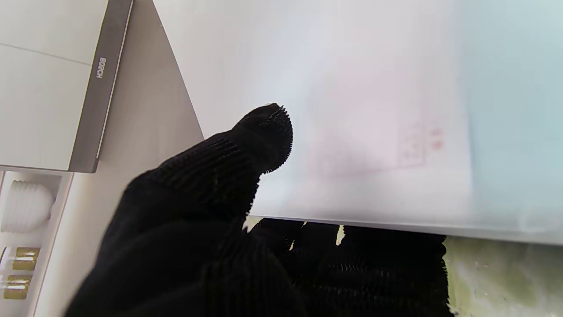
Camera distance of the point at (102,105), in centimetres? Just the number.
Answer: 52.4
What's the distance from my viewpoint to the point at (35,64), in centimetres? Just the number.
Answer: 47.6
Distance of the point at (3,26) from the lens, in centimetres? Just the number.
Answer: 45.6
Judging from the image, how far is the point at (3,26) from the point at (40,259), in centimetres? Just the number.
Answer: 46.3
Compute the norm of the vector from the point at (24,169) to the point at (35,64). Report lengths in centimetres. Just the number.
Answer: 21.3
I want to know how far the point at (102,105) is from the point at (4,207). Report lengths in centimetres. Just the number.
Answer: 26.3
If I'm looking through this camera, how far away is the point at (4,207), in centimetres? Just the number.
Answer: 45.2
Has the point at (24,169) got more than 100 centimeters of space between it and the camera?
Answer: No.
